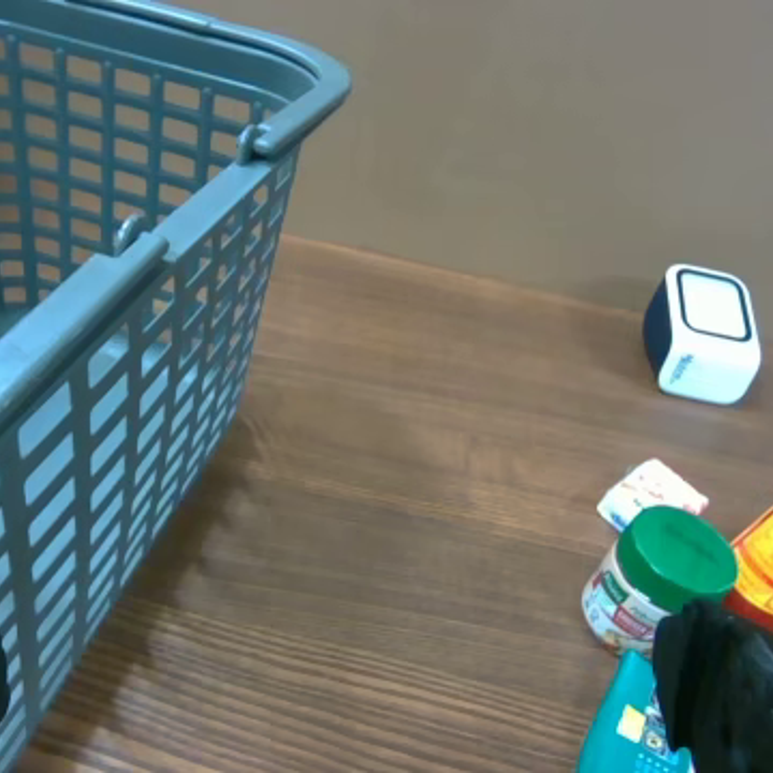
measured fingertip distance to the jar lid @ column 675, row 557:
0.386 m.
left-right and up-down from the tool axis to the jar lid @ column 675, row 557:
0.201 m right, then 0.203 m down.
